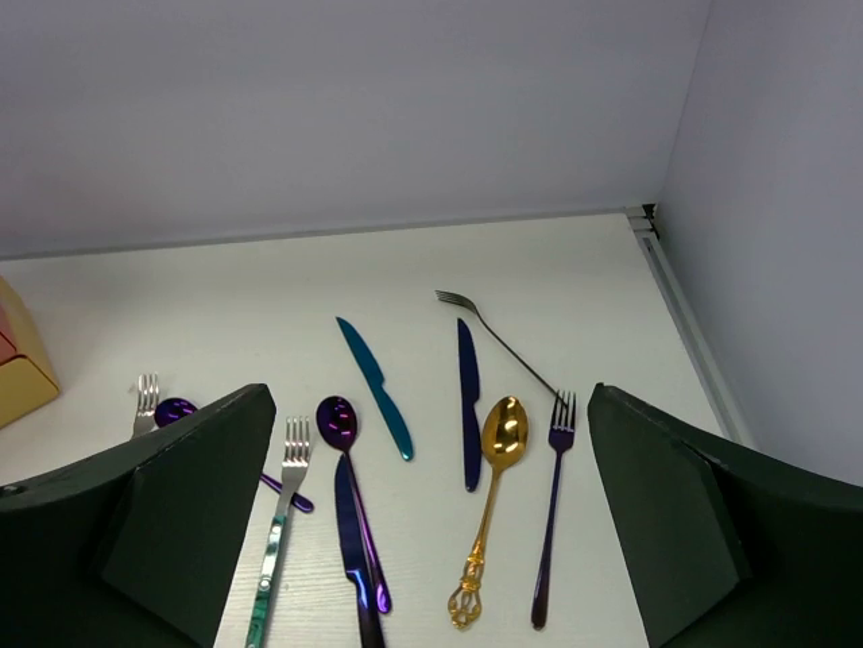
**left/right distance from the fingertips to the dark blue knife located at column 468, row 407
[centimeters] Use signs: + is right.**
+4.0

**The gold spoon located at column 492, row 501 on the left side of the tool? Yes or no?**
no

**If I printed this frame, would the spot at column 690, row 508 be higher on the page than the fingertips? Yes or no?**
no

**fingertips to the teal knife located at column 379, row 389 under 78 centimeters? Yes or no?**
yes

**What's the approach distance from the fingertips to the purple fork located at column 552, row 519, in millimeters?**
89

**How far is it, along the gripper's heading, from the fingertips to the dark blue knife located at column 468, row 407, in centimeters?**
20.6

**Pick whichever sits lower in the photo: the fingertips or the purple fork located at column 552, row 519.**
the purple fork located at column 552, row 519

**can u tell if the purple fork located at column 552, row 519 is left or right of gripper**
right

